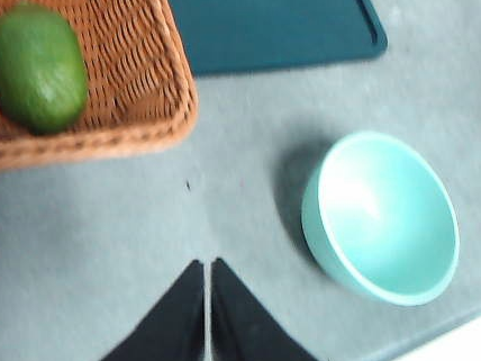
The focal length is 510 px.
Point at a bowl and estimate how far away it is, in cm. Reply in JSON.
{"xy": [378, 213], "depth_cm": 42.3}
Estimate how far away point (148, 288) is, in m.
0.324
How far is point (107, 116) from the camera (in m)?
0.350
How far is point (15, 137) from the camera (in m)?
0.315
